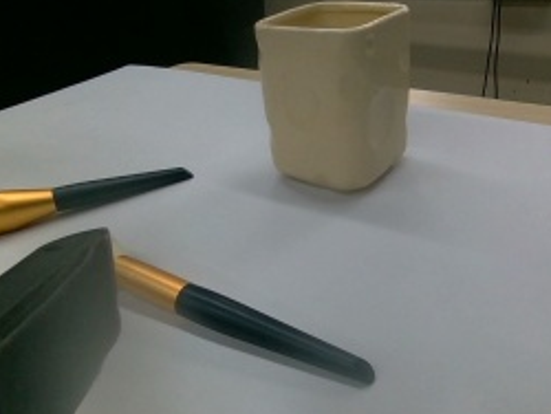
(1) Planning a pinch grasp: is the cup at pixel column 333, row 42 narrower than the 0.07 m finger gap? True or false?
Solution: False
